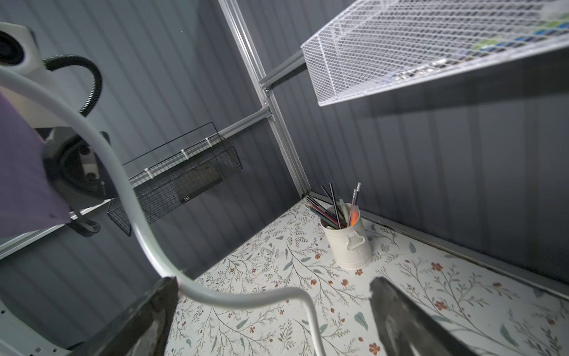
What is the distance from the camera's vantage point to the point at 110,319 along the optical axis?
65.9 cm

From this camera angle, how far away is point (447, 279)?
0.363m

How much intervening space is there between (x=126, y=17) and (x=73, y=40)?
150 millimetres

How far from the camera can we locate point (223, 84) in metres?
0.724

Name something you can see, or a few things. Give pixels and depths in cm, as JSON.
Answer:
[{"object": "pen cup", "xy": [348, 244], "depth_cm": 42.8}]

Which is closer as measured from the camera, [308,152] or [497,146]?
[497,146]

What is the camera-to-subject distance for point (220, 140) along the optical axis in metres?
0.728

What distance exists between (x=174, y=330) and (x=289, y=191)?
58.4 cm

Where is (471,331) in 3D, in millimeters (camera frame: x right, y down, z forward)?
(289, 216, 294)

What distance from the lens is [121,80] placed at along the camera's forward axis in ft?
1.958

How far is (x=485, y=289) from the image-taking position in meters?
0.327

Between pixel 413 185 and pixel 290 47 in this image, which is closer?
pixel 413 185

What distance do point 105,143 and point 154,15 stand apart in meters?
0.724

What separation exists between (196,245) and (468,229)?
0.778 meters

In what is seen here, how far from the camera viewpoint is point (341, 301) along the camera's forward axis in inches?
16.27

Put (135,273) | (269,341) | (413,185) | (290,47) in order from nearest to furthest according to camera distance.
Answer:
(269,341) → (413,185) → (290,47) → (135,273)

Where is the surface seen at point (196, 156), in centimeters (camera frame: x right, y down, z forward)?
(-27.9, -6.1, 70.6)

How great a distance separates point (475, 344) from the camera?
11.09 inches
